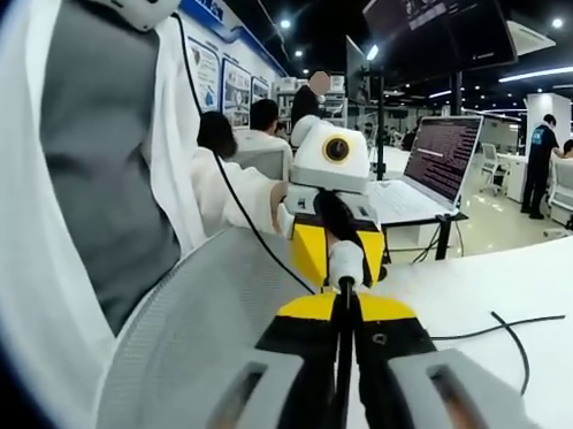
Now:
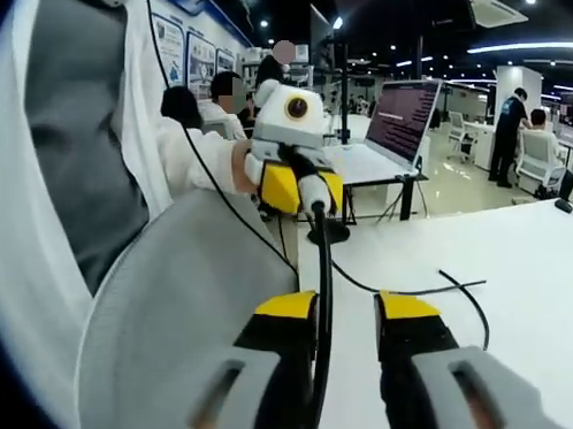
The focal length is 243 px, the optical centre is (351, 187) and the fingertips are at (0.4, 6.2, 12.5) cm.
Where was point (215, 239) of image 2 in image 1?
[248, 277]
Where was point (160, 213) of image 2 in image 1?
[193, 250]
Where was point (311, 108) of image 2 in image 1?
[352, 150]
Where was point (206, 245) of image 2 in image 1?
[240, 286]
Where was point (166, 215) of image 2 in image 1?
[199, 252]
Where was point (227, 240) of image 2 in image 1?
[260, 278]
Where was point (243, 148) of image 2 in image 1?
[279, 192]
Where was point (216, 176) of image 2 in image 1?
[252, 216]
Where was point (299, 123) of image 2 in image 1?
[340, 166]
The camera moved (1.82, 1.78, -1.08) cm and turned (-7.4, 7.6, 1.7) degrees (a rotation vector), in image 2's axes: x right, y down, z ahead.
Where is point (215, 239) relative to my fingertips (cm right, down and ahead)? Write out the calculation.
Match in image 1: (248, 277)
Lens distortion: too large to triangulate
Depth ≈ 27.8 cm
Right of the camera ≈ -17.9 cm
Down from the camera ≈ 6.8 cm
Offset = (right, down, depth) - fingertips = (-17.9, 6.8, 27.8) - (0.4, 6.2, 12.5) = (-18.3, 0.6, 15.3) cm
If I closed now, would that point be between the fingertips? no
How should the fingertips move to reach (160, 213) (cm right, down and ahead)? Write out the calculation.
Match in image 1: (193, 250)
Lens distortion: too large to triangulate
Depth ≈ 21.9 cm
Right of the camera ≈ -22.5 cm
Down from the camera ≈ 3.0 cm
Offset = (right, down, depth) - fingertips = (-22.5, 3.0, 21.9) - (0.4, 6.2, 12.5) = (-22.9, -3.2, 9.4) cm
If I closed now, would that point be between the fingertips? no
